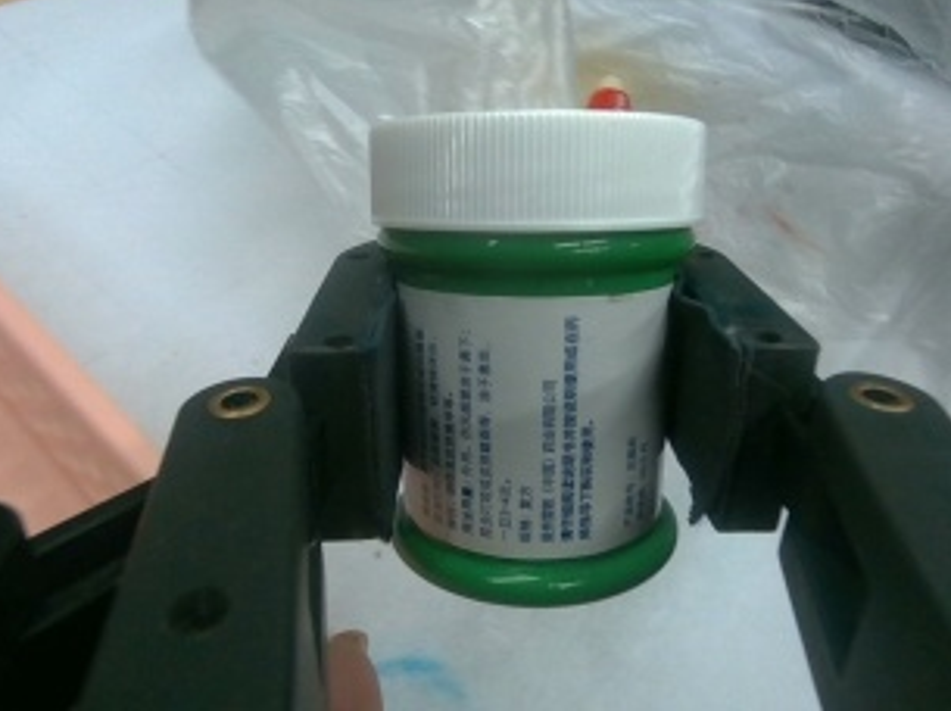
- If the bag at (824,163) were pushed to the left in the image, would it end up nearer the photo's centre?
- yes
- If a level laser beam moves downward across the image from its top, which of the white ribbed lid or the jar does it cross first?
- the white ribbed lid
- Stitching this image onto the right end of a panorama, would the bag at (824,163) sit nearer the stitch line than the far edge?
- no
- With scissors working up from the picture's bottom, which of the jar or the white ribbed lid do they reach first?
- the jar
